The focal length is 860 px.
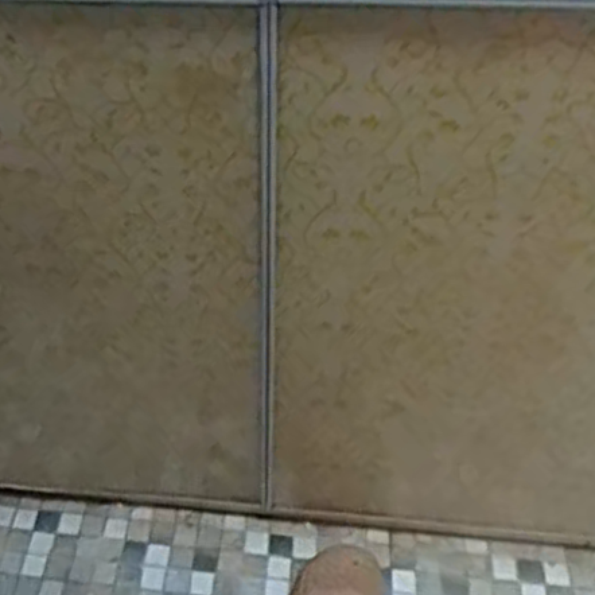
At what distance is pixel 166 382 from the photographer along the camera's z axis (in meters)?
0.936

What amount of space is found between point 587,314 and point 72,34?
0.510 metres

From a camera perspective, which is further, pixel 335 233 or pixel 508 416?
pixel 508 416

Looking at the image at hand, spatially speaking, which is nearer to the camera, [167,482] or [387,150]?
[387,150]

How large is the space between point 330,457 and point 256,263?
31.2 centimetres

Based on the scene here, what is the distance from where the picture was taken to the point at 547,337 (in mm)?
828

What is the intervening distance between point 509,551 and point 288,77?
0.719 metres

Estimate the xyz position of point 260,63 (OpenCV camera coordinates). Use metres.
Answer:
(-0.027, -0.172, 0.620)

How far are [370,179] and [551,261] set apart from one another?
0.573ft

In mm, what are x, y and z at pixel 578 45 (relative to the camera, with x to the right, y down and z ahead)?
(194, -176, 604)

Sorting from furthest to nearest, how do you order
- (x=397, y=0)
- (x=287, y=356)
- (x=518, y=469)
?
(x=518, y=469), (x=287, y=356), (x=397, y=0)

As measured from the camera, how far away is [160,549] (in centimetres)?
109.2

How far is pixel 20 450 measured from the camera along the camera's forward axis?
3.515 ft

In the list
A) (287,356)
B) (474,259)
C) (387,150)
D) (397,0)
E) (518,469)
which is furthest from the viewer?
(518,469)

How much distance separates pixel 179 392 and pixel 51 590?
0.324 m

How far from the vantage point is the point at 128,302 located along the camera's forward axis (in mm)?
818

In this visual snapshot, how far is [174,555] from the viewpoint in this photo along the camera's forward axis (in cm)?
108.4

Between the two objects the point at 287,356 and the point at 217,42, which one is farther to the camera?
the point at 287,356

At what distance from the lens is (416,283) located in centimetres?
78.6

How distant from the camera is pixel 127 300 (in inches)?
32.26

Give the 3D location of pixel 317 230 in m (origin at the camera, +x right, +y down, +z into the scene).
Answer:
(0.016, -0.058, 0.741)

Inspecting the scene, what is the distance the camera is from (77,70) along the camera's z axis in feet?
2.077

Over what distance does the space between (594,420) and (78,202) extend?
56.5 centimetres
